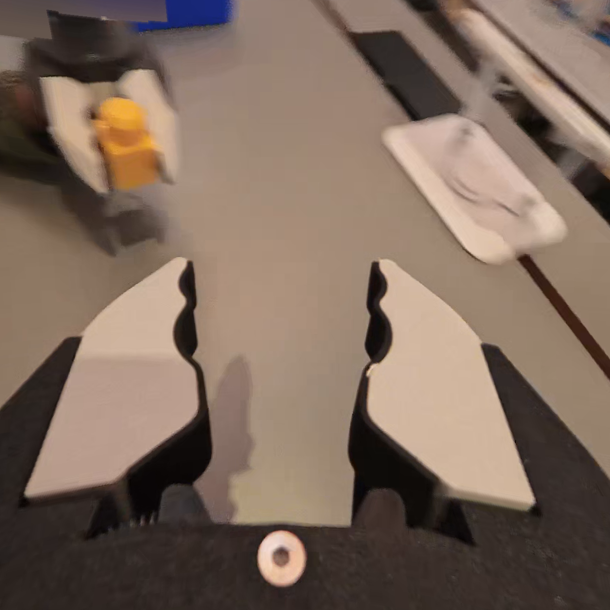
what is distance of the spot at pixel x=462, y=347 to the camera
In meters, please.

~0.092 m

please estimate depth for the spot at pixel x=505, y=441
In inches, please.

~2.8 in

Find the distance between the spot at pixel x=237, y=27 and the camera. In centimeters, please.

~58.4 cm

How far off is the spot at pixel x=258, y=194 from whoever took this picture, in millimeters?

~450 mm

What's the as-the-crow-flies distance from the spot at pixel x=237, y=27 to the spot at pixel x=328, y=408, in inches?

~23.1 in

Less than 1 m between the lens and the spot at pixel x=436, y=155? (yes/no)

Yes

